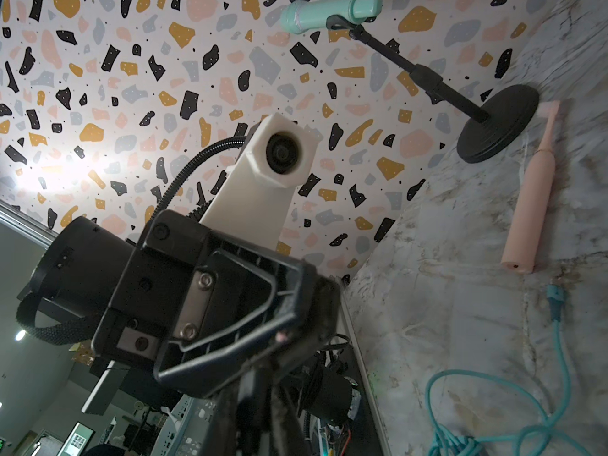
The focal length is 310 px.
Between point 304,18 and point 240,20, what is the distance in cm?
18.2

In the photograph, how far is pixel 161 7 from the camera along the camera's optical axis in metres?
0.576

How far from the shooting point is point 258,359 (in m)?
0.089

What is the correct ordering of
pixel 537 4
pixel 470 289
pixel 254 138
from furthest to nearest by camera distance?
pixel 537 4 > pixel 470 289 > pixel 254 138

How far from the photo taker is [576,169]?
0.358 metres

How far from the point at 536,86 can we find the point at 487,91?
17.8 centimetres

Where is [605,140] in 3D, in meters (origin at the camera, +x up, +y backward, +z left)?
(0.079, -0.349, -0.283)

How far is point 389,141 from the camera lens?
2.190 ft

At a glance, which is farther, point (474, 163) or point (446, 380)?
point (474, 163)

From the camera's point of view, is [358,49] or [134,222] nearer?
[358,49]

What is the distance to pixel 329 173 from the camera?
68.3 cm

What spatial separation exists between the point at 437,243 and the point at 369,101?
30.8 centimetres

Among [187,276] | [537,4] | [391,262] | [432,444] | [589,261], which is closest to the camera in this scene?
[187,276]

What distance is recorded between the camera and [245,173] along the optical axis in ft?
0.549

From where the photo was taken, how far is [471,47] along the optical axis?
24.62 inches

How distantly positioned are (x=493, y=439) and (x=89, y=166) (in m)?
0.811

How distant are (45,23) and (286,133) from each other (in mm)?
767

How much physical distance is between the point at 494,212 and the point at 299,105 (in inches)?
15.39

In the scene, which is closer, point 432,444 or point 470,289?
point 432,444

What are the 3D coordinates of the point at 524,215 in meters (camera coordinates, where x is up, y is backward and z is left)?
(0.012, -0.354, -0.218)

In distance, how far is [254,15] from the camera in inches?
23.15

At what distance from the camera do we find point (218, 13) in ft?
1.916

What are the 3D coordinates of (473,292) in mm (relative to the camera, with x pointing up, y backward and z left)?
(-68, -386, -186)
